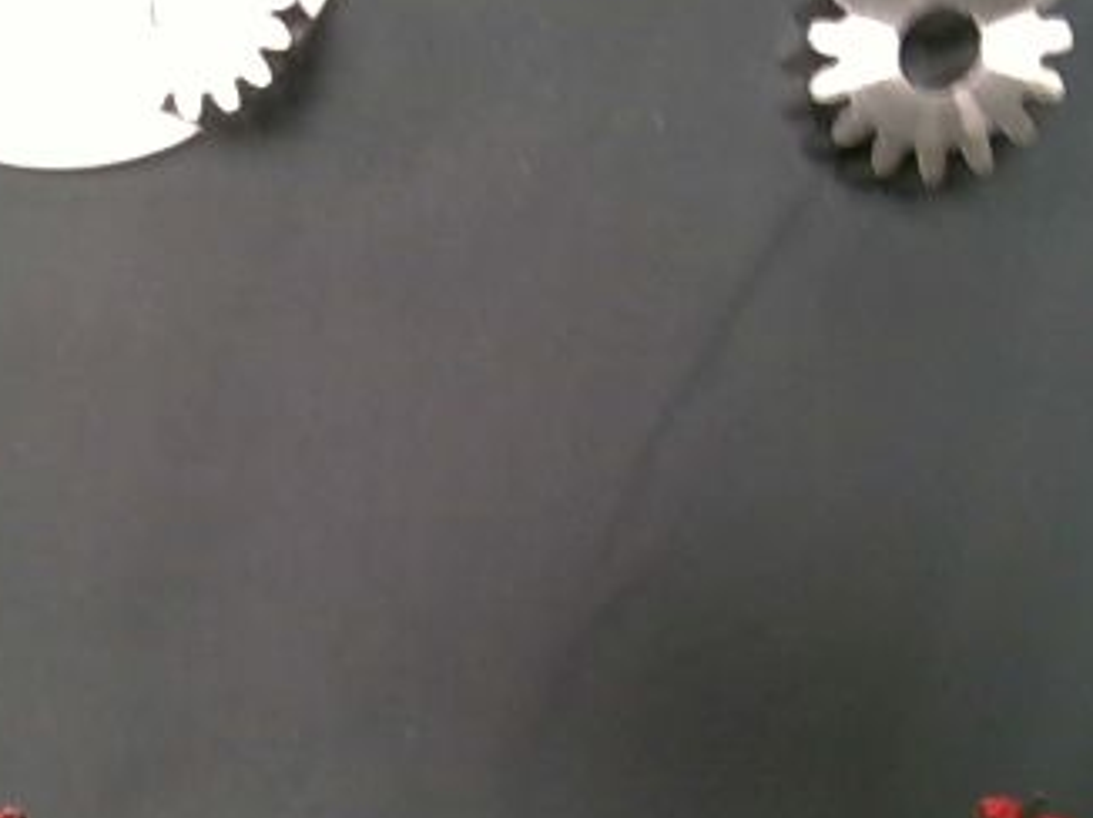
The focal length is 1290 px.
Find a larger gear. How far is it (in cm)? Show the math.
Location: (933, 48)
Opposite edges: (819, 51), (1061, 51)
Span in the image = 1061 − 819 = 242 px
Actual span ≈ 4.7 cm
Distance = focal length × actual span ÷ span in the image = 1290 × 4.7 ÷ 242 = 25.1 cm
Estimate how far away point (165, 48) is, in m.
0.255
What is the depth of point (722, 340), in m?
0.288
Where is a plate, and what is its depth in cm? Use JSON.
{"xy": [82, 55], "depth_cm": 27.8}
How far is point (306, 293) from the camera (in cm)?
29.1
